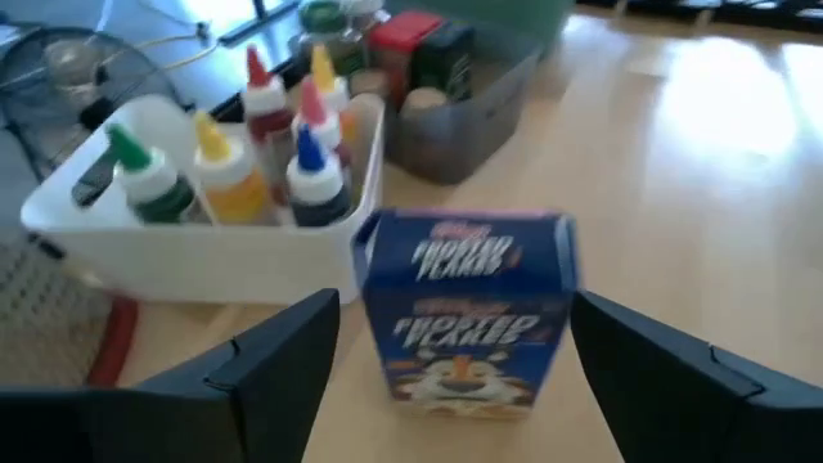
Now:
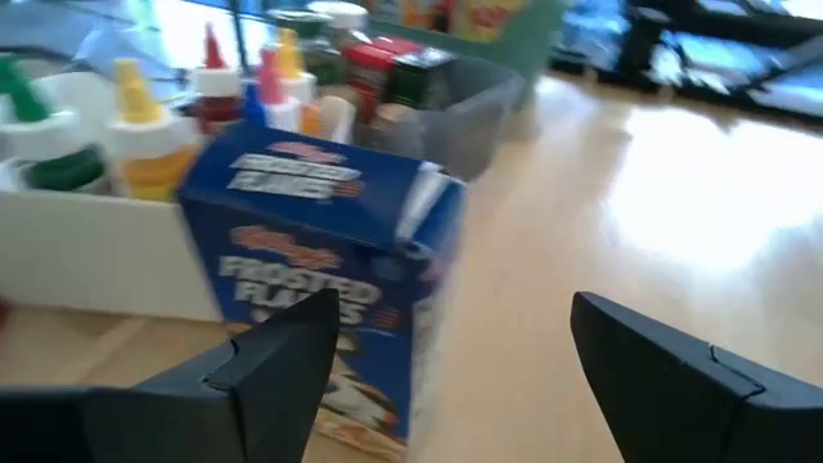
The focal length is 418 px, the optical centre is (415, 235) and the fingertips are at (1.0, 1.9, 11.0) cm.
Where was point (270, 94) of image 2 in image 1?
[315, 111]
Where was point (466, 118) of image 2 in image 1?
[488, 101]
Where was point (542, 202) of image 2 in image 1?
[570, 163]
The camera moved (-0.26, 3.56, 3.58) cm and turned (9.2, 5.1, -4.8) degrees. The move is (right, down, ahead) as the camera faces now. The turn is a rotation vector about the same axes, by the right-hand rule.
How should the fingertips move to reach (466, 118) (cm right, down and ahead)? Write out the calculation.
Same point in image 1: (488, 101)
Lens distortion: small
With the camera's turn undone = (488, 101) rotated by (-9.2, -5.1, 4.8) degrees = (456, 178)
Shift in y = 178 - 118 = 60 px
Pixels from centre = 178 - 235 = -57 px
Depth = (focal length · move down - pixels from centre · move ahead) / shift = (418 · 3.56 - (-57) · 3.58) / 60 = (1488.08 - (-204.06)) / 60 = 1692.14 / 60 = 28.2 cm
Right of the camera = (x - centre x) · depth / focal length = (466 - 415) · 28.2 / 418 = 3.4 cm
Down from the camera = (y - centre y) · depth / focal length = (118 - 235) · 28.2 / 418 = -7.9 cm
Offset = (right, down, depth) - fingertips = (3.4, -7.9, 28.2) - (1.0, 1.9, 11.0) = (2.4, -9.8, 17.2) cm
Between the fingers? no
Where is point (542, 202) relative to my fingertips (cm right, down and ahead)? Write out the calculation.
Same point in image 1: (570, 163)
Lens distortion: small
With the camera's turn undone = (570, 163) rotated by (-9.2, -5.1, 4.8) degrees = (530, 243)
Shift in y = 243 - 202 = 41 px
Pixels from centre = 243 - 235 = 8 px
Depth = (focal length · move down - pixels from centre · move ahead) / shift = (418 · 3.56 - 8 · 3.58) / 41 = (1488.08 - 28.64) / 41 = 1459.44 / 41 = 35.6 cm
Right of the camera = (x - centre x) · depth / focal length = (542 - 415) · 35.6 / 418 = 10.8 cm
Down from the camera = (y - centre y) · depth / focal length = (202 - 235) · 35.6 / 418 = -2.8 cm
Offset = (right, down, depth) - fingertips = (10.8, -2.8, 35.6) - (1.0, 1.9, 11.0) = (9.8, -4.7, 24.6) cm
Between the fingers? no
